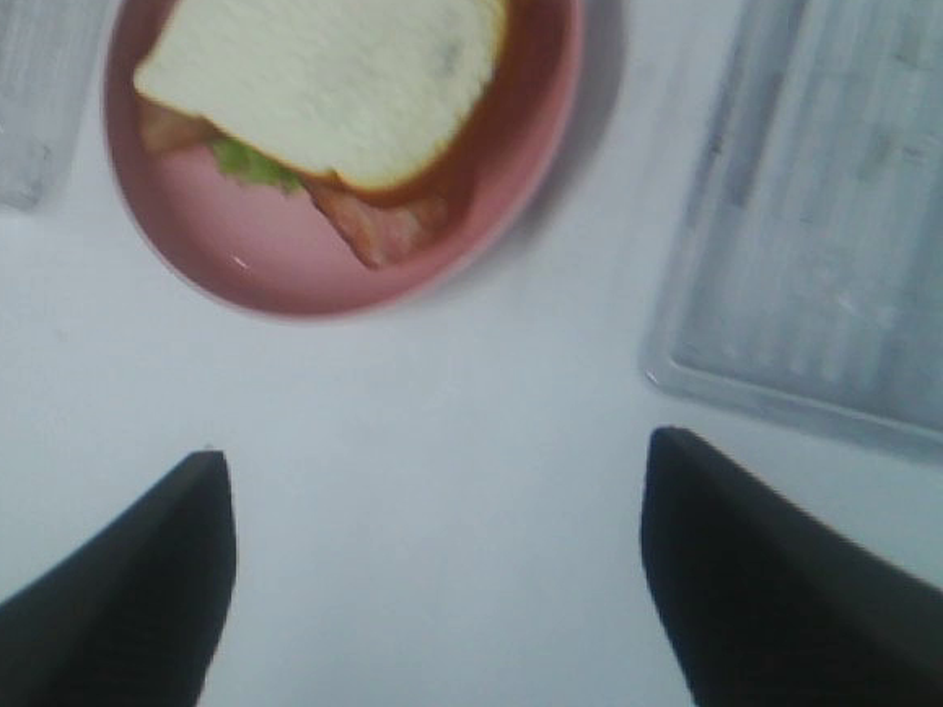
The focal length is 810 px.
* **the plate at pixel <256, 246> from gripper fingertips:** 24.1 cm
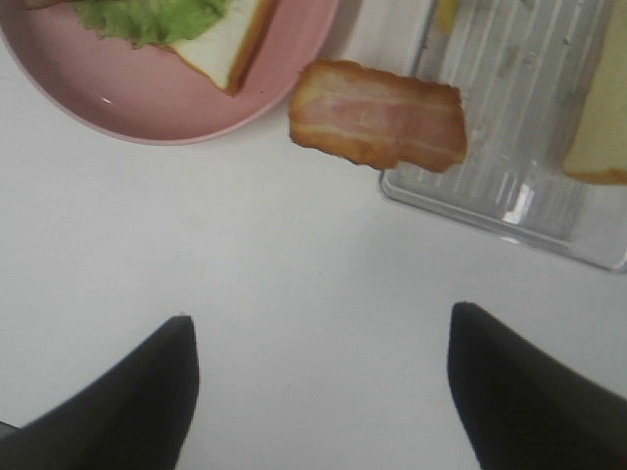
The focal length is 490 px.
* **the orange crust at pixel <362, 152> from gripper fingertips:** 13.3 cm
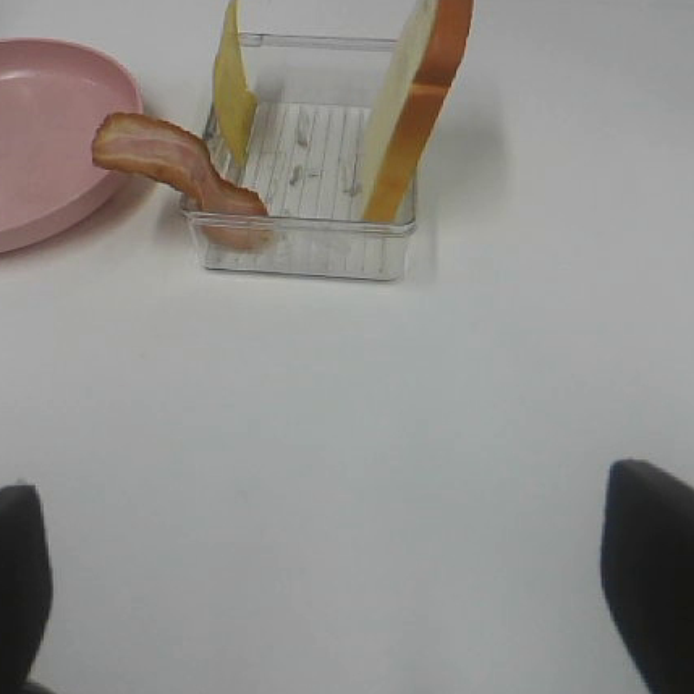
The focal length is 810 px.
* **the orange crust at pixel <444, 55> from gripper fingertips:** 33.4 cm
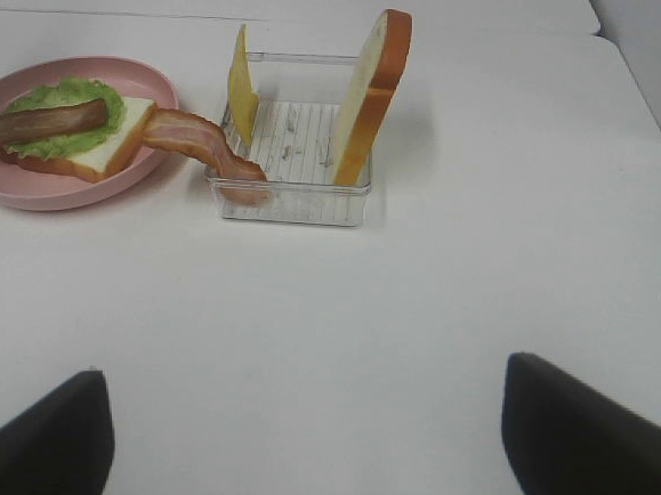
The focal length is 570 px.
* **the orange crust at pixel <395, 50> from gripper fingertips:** 34.0 cm
